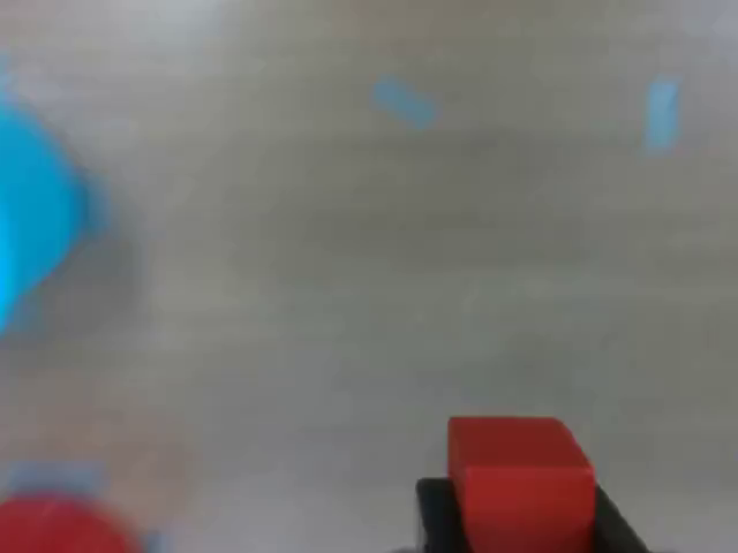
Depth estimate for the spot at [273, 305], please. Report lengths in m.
About 0.283 m
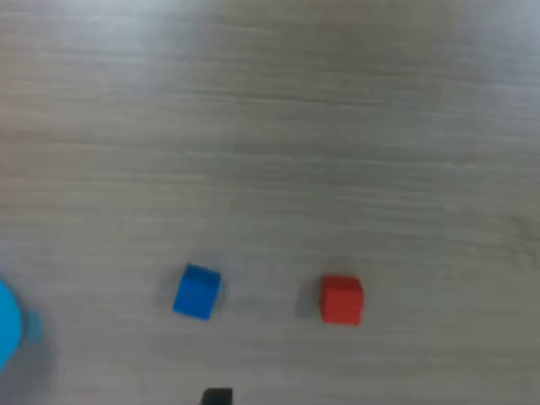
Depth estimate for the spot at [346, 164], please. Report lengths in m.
About 0.390 m
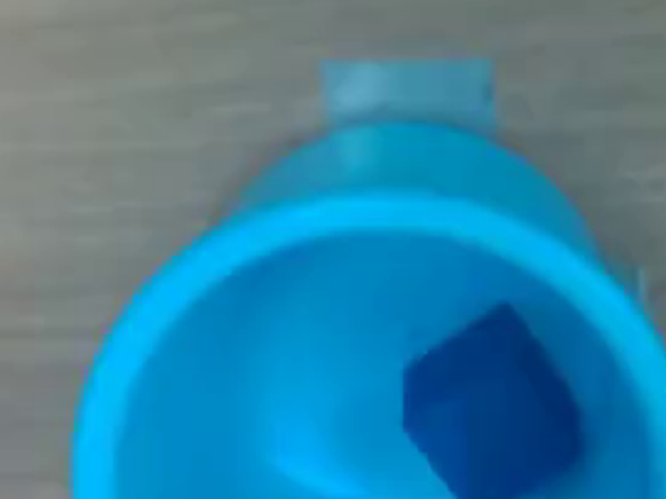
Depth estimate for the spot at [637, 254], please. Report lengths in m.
About 0.301 m
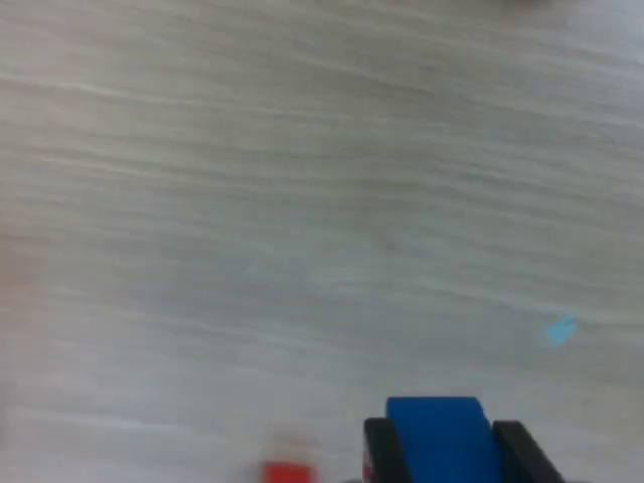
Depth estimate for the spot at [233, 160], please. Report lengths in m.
About 0.245 m
